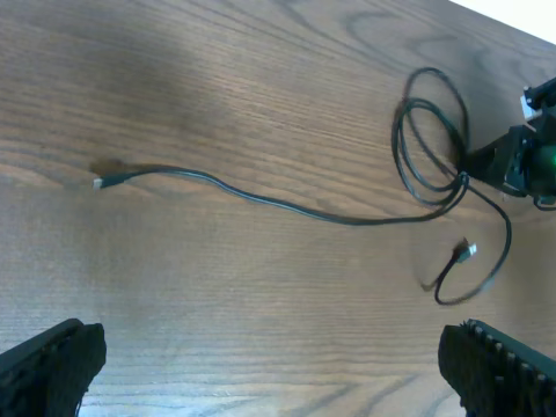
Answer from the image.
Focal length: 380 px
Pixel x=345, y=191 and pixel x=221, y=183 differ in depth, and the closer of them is pixel x=221, y=183.
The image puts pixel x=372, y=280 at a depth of 16.5 inches.
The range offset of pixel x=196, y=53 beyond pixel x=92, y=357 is 11.6 inches.
